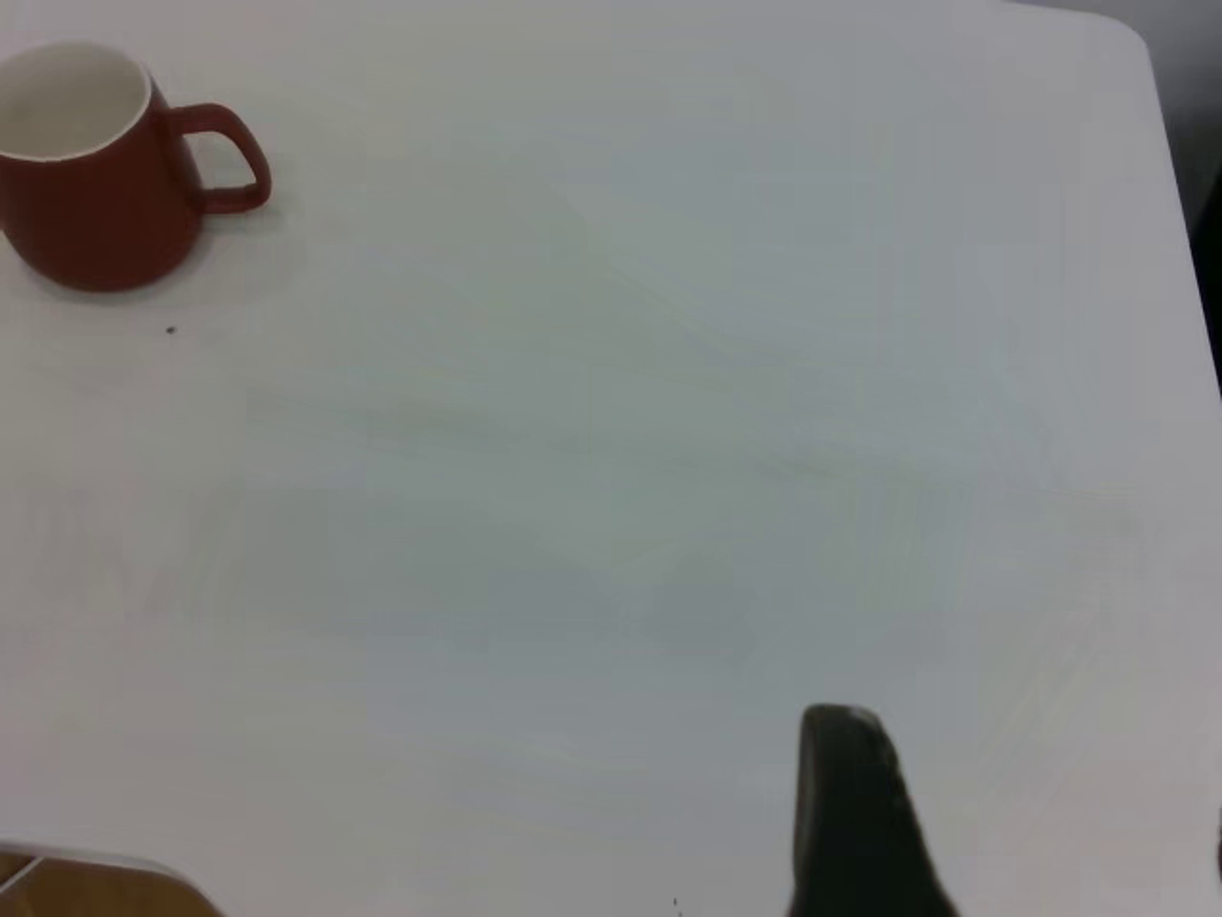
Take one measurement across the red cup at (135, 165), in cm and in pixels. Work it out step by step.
Physical size ≈ 10.0 cm
Edge pixels: (135, 62), (135, 285)
Apparent size = 285 − 62 = 223 px
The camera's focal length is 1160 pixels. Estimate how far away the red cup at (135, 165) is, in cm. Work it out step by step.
Distance from the camera = focal length × physical size / apparent size = 1160 × 10.0 / 223 = 52.0 cm
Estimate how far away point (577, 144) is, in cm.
61.3
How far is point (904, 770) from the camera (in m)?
0.47
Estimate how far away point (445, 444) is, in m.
0.53
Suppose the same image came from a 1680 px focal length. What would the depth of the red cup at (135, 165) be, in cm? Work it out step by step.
Distance from the camera = focal length × physical size / apparent size = 1680 × 10.0 / 223 = 75.3 cm
